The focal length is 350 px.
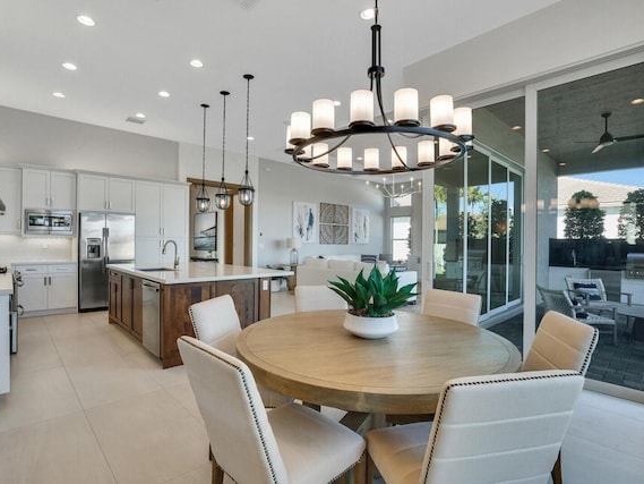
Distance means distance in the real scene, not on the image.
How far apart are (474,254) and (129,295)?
4040 millimetres

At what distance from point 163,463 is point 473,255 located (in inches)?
128

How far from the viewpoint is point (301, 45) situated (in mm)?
3551

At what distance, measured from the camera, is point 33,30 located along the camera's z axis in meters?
3.33

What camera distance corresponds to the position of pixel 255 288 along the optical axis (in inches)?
155

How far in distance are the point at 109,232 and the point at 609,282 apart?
6.57 metres

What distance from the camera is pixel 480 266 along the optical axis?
3.67 metres

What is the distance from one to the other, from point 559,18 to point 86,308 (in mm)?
7042

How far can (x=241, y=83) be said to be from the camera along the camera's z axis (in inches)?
173

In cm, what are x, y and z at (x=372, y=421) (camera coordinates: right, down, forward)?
(27, 96, 185)

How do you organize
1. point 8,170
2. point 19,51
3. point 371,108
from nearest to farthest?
point 371,108, point 19,51, point 8,170

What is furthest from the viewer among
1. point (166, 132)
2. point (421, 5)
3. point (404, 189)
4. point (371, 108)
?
point (404, 189)

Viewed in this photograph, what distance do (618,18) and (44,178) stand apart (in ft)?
23.2

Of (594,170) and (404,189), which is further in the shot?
(404,189)

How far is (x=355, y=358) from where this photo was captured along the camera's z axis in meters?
1.44

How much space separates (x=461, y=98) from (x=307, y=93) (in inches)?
83.4

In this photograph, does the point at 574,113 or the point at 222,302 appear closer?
the point at 222,302

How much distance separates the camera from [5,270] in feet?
13.2

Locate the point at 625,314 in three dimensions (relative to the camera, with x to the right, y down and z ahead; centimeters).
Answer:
(240, 57, 275)

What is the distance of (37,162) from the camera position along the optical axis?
5558mm

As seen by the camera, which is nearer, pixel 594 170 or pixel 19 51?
pixel 594 170

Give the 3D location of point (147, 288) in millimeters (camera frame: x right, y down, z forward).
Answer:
(-1827, 486, 3601)

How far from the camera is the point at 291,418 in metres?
1.49
